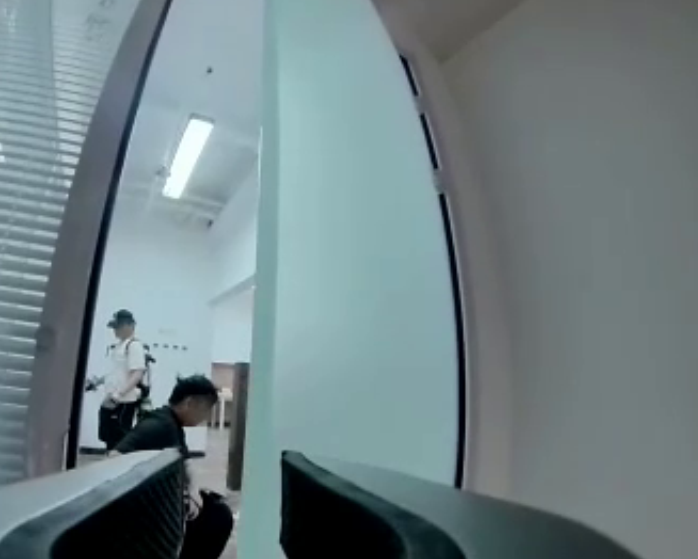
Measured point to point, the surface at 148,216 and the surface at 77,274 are 15 ft apart.
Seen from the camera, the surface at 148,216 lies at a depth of 13 ft.
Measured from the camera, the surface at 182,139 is 7 ft away.
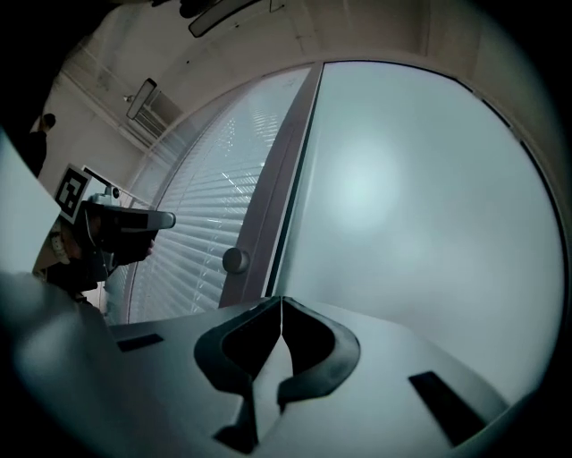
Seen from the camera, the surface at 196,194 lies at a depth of 1 ft.
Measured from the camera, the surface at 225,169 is 1 ft away.
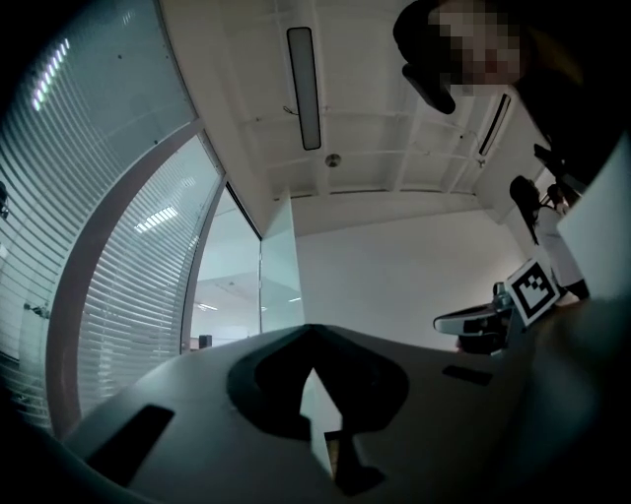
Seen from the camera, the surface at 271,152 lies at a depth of 7 ft.
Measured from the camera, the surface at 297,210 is 9 ft away.
